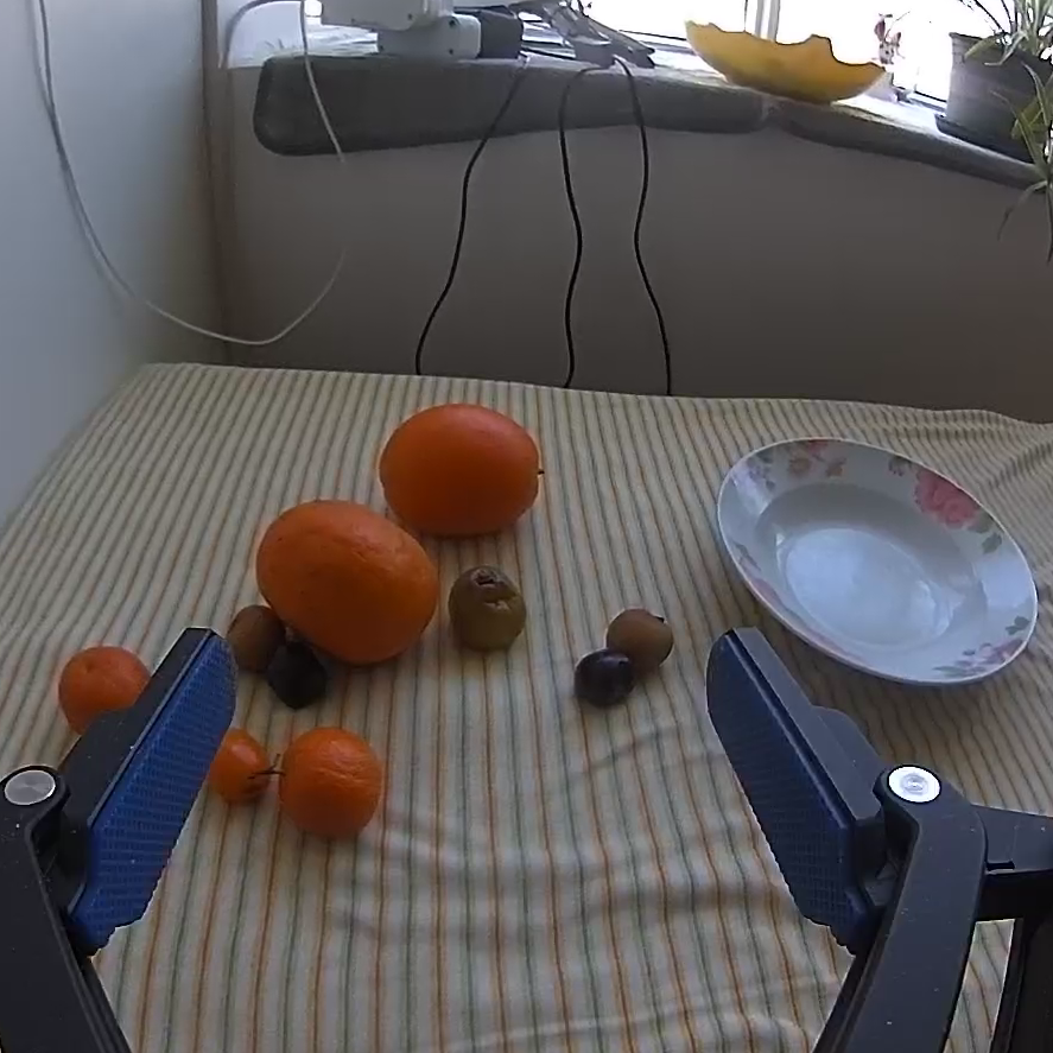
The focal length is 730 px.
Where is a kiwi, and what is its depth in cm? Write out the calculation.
Pixel: (487, 606)
Opposite edges: (481, 566), (492, 651)
Size in pixels = sqrt((492 - 481)^2 + (651 - 566)^2) = 86 px
True size ≈ 3.7 cm
Distance = focal length * true size / size in pixels = 730 * 3.7 / 86 = 31.4 cm
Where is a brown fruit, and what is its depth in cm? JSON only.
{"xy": [255, 635], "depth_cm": 27.8}
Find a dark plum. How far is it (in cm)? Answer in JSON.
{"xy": [606, 677], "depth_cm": 26.9}
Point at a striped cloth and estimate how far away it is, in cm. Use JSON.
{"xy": [487, 936], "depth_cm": 19.3}
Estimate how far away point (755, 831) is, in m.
0.223
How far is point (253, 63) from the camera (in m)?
0.536
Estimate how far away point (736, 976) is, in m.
0.177
